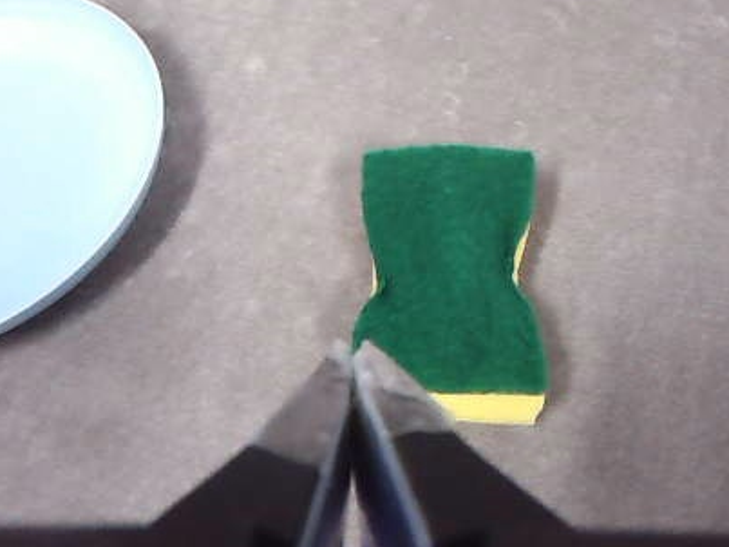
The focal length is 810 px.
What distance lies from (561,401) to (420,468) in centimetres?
21.6

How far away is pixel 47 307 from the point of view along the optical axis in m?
0.337

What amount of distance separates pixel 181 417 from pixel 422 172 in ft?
0.421

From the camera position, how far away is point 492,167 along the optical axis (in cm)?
30.4

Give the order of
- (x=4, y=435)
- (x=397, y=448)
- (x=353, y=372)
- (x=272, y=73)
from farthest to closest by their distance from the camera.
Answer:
(x=272, y=73)
(x=4, y=435)
(x=353, y=372)
(x=397, y=448)

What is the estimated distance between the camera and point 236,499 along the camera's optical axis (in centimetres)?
8.6

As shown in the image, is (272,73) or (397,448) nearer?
(397,448)

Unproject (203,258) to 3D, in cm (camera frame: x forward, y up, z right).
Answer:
(34.1, 0.6, -6.7)

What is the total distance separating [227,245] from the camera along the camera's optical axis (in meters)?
0.342

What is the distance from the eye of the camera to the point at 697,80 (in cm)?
35.8

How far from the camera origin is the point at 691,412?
0.958 feet

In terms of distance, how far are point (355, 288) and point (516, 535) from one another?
268mm

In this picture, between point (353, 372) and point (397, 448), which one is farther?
point (353, 372)

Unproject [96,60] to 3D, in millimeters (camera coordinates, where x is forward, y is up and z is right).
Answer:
(381, 101, -127)

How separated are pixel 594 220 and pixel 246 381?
15.2 cm

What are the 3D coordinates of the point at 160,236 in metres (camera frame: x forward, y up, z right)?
(0.348, 0.016, -0.088)

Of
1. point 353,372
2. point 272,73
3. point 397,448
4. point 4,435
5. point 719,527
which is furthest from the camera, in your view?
point 272,73

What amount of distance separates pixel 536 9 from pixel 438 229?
15.5cm

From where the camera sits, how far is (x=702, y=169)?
33.7 cm

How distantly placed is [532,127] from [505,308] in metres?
0.108

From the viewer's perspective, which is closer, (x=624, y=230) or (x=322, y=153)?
(x=624, y=230)

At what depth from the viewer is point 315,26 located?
1.302 ft

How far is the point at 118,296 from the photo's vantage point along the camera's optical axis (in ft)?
1.101
